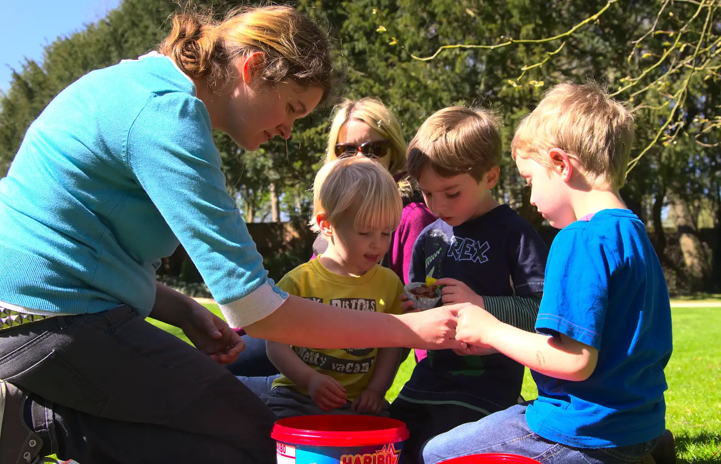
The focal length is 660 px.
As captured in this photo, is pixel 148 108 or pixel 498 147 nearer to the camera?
pixel 148 108

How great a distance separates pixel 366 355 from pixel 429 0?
15.7 m

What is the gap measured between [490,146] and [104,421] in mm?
2109

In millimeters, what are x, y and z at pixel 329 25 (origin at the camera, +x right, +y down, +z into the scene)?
(-159, -1053, 3381)

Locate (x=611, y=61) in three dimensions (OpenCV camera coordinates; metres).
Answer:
(6.63, -4.49, 17.53)

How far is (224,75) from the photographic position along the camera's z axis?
8.30 feet

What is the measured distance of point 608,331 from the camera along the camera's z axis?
2.17 meters

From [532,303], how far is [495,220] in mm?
448

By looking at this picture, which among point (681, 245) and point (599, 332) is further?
point (681, 245)

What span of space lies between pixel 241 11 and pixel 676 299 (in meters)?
21.0

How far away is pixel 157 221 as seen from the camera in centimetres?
245

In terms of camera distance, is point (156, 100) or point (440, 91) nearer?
point (156, 100)

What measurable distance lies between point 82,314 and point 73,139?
607mm

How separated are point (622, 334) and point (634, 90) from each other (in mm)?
14651

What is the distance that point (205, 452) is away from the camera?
2588mm

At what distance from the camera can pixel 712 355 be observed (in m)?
8.84

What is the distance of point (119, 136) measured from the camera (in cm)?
222

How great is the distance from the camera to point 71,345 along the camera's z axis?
2.30m

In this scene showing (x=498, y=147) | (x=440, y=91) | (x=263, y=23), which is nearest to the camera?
(x=263, y=23)

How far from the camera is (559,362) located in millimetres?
2111

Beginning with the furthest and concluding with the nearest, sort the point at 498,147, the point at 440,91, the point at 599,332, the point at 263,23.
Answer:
the point at 440,91
the point at 498,147
the point at 263,23
the point at 599,332

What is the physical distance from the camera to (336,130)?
14.1ft

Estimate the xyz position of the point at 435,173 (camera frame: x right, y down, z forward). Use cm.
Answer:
(37, -29, 325)
